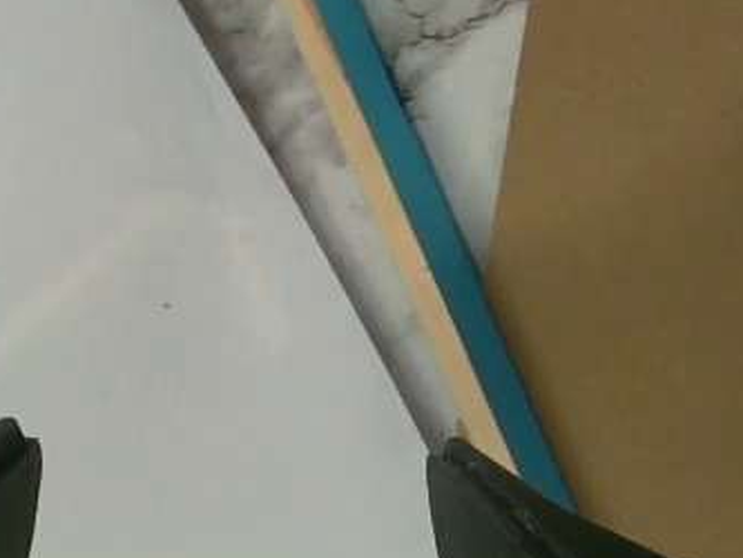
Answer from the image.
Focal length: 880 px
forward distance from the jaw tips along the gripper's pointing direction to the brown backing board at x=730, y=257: 9 cm
